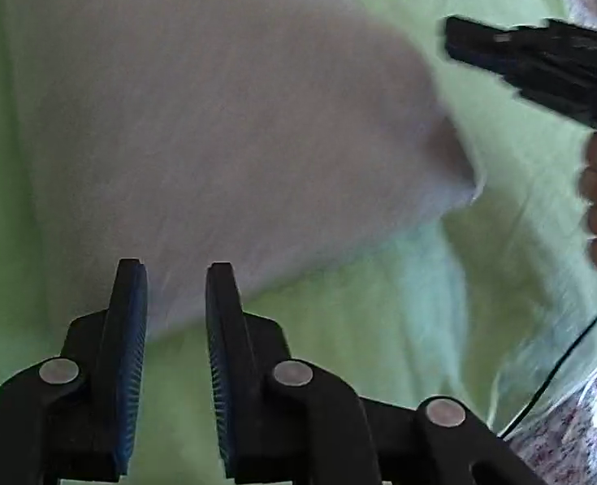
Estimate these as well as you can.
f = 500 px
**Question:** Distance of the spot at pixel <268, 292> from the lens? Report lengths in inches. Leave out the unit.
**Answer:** 8.6

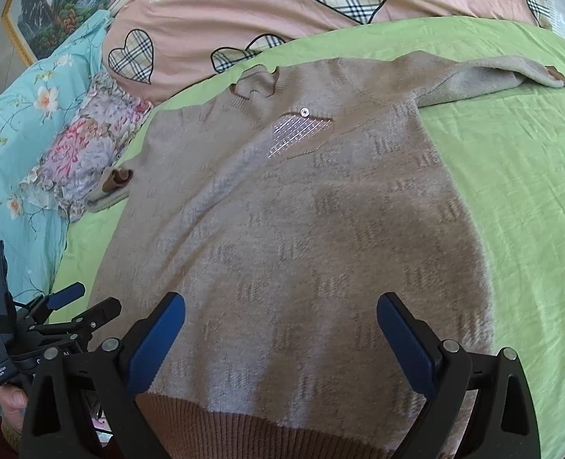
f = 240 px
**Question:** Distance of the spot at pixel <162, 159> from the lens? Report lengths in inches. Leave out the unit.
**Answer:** 15.7

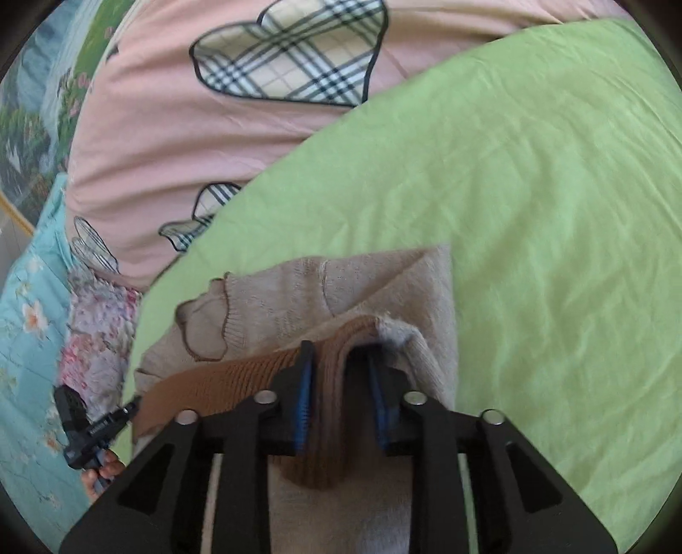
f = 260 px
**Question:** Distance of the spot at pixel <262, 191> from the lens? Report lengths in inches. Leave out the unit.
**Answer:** 11.3

